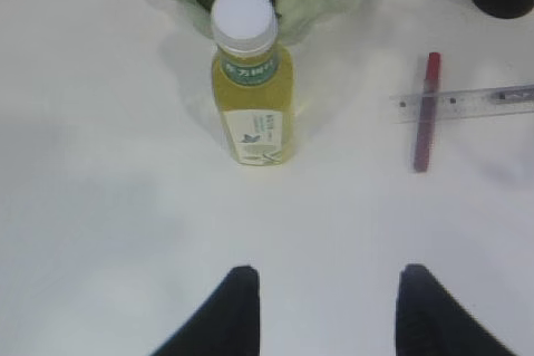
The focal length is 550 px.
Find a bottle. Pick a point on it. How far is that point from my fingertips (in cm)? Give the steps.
Where the fingertips would meet: at (328, 303), depth ≈ 12.0 cm
Bottle: at (252, 68), depth ≈ 36.4 cm
Forward = object depth − fingertip depth = 36.4 − 12.0 = 24.4 cm
Right of the fingertips ≈ -4.6 cm
Down from the fingertips ≈ -9.2 cm
Straight-line distance = √(forward² + right² + down²) = √(24.4² + (-4.6)² + (-9.2)²) = 26.5 cm
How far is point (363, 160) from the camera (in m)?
0.53
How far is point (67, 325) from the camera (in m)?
0.46
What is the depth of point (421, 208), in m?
0.51
